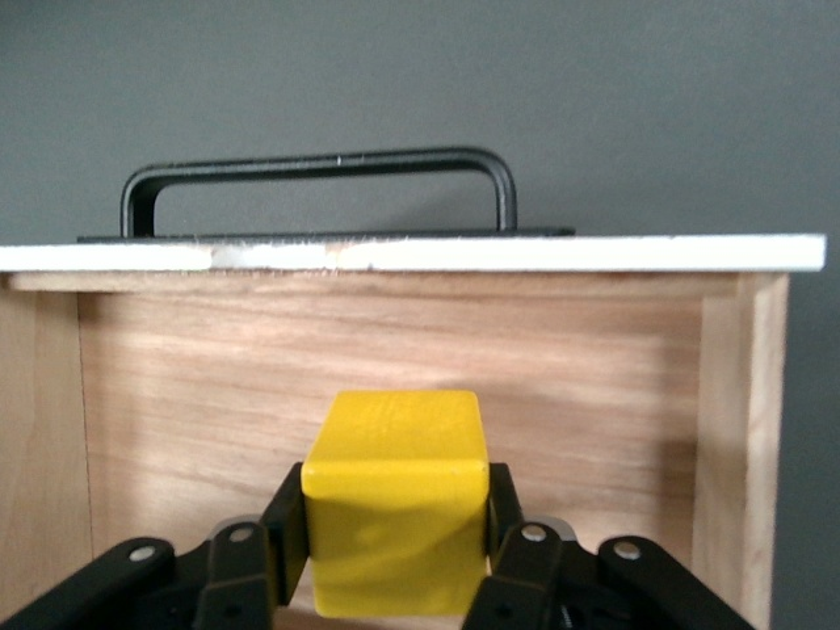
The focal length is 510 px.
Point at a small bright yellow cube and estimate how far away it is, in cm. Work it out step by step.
Position in the image: (394, 498)
Edges: (306, 506), (486, 501)
Apparent span = sqrt((486 - 306)^2 + (506 - 501)^2) = 180 px
Physical span: about 4.6 cm
Distance = focal length * physical span / apparent span = 510 * 4.6 / 180 = 13.0 cm
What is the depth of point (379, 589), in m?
0.135
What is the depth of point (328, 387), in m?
0.237
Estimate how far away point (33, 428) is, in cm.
24.2
